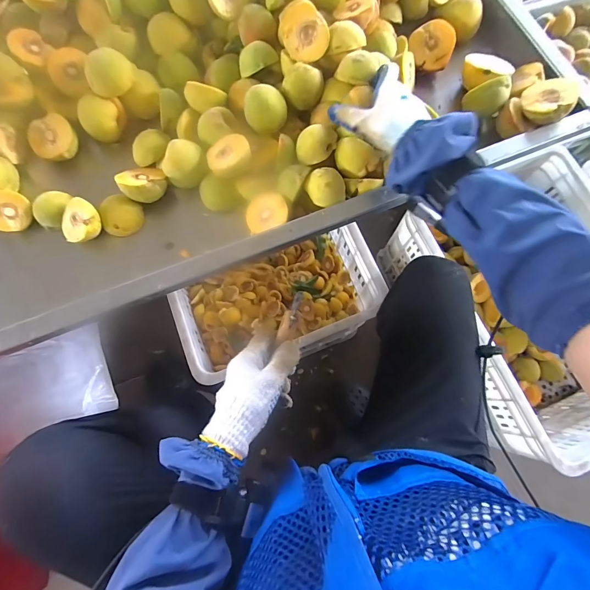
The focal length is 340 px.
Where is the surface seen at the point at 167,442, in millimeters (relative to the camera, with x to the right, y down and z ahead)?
(-126, 146, 336)

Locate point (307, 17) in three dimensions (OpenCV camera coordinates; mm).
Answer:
(16, -360, 442)

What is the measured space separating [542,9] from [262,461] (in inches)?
46.57

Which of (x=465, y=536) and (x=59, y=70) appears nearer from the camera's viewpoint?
(x=465, y=536)

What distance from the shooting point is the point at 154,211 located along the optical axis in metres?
0.518

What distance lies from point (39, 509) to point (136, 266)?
0.283 metres

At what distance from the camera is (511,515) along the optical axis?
219 mm

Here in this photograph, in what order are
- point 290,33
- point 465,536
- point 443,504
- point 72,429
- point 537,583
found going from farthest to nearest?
point 290,33 > point 72,429 > point 443,504 > point 465,536 > point 537,583

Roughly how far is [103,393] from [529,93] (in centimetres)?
82.6

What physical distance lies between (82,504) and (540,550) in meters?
0.385

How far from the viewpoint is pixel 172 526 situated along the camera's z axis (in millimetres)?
303

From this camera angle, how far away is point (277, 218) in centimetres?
44.8

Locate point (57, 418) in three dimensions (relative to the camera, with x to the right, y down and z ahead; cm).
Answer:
(-38.3, 19.9, 54.8)

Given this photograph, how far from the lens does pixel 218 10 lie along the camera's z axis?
46.6cm

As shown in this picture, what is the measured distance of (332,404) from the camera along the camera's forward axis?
2.583 feet

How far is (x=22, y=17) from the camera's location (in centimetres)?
49.2

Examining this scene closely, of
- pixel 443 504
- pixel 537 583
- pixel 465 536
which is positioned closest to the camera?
pixel 537 583

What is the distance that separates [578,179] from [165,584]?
0.893m

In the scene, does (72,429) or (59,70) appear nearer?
(72,429)

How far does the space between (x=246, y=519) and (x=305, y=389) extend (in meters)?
0.467

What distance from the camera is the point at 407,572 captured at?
188 millimetres

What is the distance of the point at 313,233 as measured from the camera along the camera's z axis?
44.5 cm
